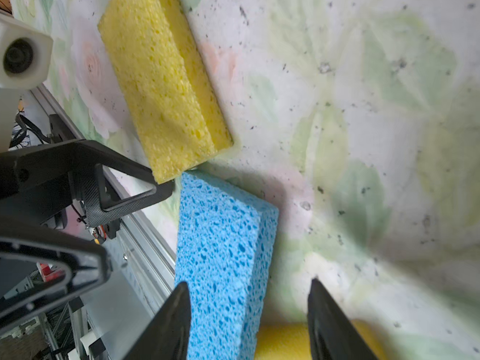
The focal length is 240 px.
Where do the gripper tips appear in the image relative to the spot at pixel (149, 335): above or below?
In the image, the gripper tips are above the spot at pixel (149, 335).
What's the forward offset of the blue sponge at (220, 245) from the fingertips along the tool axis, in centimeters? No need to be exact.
It's 4 cm.
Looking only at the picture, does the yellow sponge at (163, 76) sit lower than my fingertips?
No.
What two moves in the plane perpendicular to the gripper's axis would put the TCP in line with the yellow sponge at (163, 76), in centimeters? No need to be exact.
The gripper should go 5 cm to the left and 6 cm up.
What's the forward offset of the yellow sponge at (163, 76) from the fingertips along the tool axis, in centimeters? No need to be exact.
It's 9 cm.
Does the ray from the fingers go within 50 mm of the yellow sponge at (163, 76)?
No
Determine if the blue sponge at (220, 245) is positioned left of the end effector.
Yes
